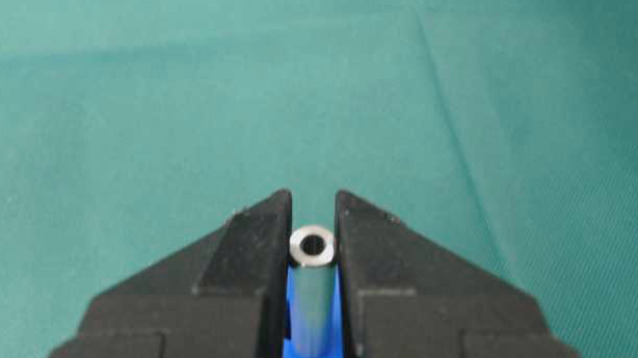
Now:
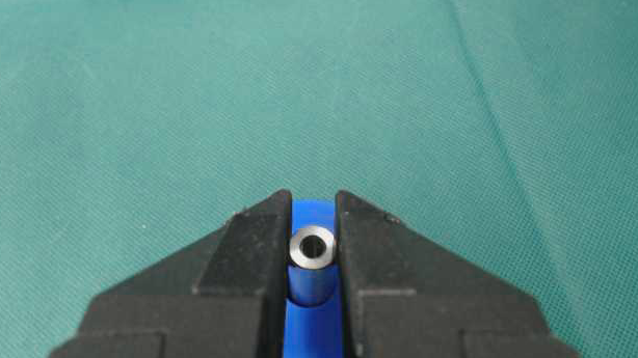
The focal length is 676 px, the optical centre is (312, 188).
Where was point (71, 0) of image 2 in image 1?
[85, 54]
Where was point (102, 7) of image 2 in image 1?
[113, 61]
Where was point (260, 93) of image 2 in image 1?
[256, 143]
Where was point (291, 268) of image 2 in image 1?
moved
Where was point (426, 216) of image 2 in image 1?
hidden
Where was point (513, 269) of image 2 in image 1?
hidden
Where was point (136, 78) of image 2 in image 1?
[144, 127]
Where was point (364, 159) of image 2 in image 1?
hidden
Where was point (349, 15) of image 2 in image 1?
[338, 71]
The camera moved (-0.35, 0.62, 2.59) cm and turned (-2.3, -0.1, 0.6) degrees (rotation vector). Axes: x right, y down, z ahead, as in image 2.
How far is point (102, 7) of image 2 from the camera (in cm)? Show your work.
Match in image 1: (113, 61)
Lens distortion: small
Without the rotation = (113, 61) rotated by (2.3, 0.1, -0.6) degrees = (111, 35)
Parallax in y = 35 − 7 = 28 px
Pixels from centre = 35 − 188 = -153 px
Depth = (focal length × move down − pixels from centre × move ahead) ÷ parallax = (676 × 0.62 − (-153) × 2.59) ÷ 28 = (419.12 − (-396.27)) ÷ 28 = 815.39 ÷ 28 = 29.1 cm
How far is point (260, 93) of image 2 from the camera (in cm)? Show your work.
Match in image 1: (256, 143)
Lens distortion: small
Without the rotation = (256, 143) rotated by (2.3, 0.1, -0.6) degrees = (256, 116)
Parallax in y = 116 − 93 = 23 px
Pixels from centre = 116 − 188 = -72 px
Depth = (focal length × move down − pixels from centre × move ahead) ÷ parallax = (676 × 0.62 − (-72) × 2.59) ÷ 23 = (419.12 − (-186.48)) ÷ 23 = 605.6 ÷ 23 = 26.3 cm
